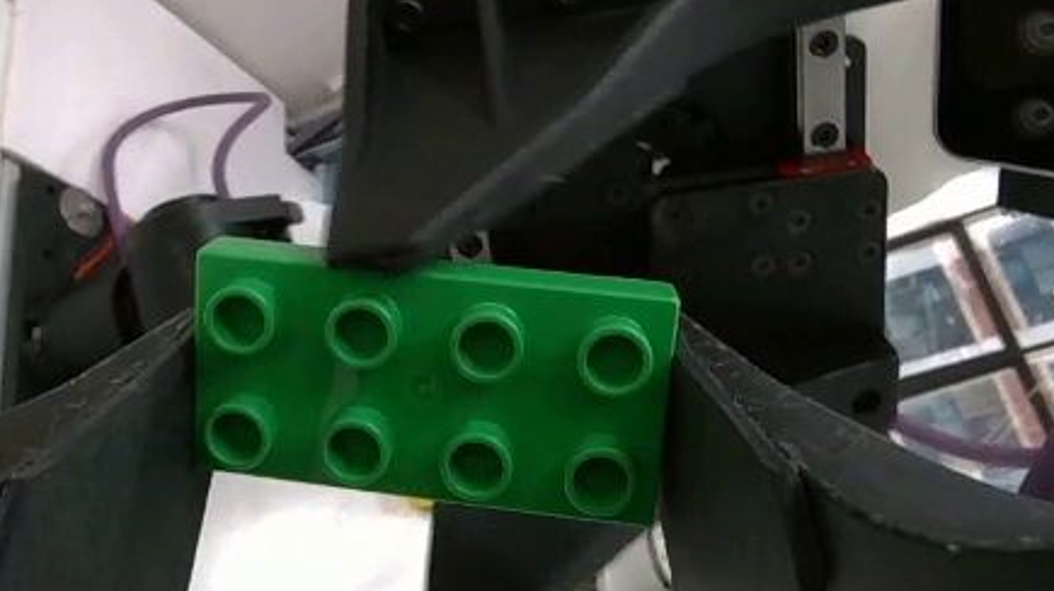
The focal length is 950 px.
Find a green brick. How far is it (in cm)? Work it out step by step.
Pixel: (449, 381)
Edges: (197, 355), (665, 405)
Size in pixels = √((665 − 197)² + (405 − 355)²) = 471 px
Physical size ≈ 6.3 cm
Depth = focal length × physical size ÷ size in pixels = 950 × 6.3 ÷ 471 = 12.7 cm
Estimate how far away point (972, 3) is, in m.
0.20
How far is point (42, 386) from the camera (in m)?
0.47
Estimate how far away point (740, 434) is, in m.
0.09
